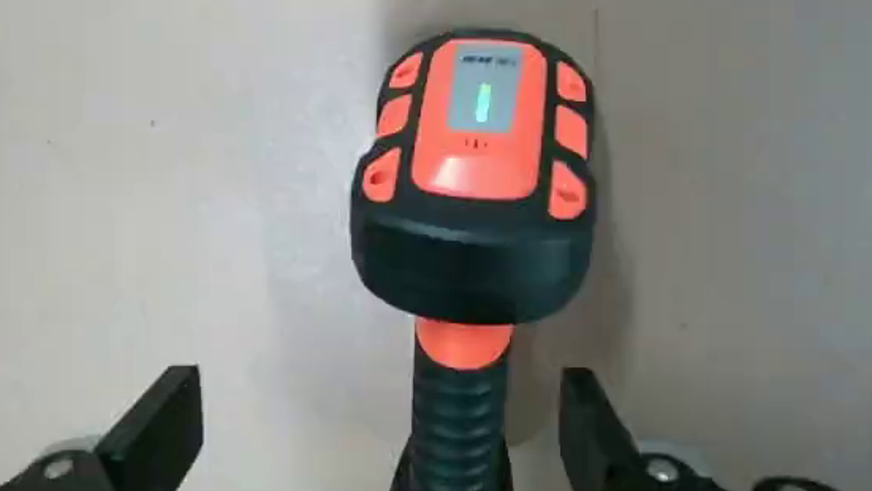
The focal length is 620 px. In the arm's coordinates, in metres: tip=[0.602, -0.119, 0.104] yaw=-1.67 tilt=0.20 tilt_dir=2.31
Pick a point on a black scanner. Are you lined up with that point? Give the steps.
Black scanner: at (473, 189)
Going straight down, the gripper lands at: (405, 320)
Gap right in the picture ≈ 0.022 m
Gap up in the picture ≈ 0.045 m
Picture right, in the arm's axes = (cos(yaw), sin(yaw)) = (cos(-1.67), sin(-1.67)) = (-0.099, -0.995)
Picture up, in the arm's axes = (-sin(yaw), cos(yaw)) = (0.995, -0.099)
Move = gap right × picture right + gap up × picture up = 0.022 × (-0.099, -0.995) + 0.045 × (0.995, -0.099) = (0.043, -0.026) m
Goal = tip + move = (0.602, -0.119) + (0.043, -0.026) = (0.645, -0.145) m
Distance to move = √(0.043² + (-0.026)²) = 0.050 m
Lined up (within 0.02 m)? 0.050 ≥ 0.02, so no
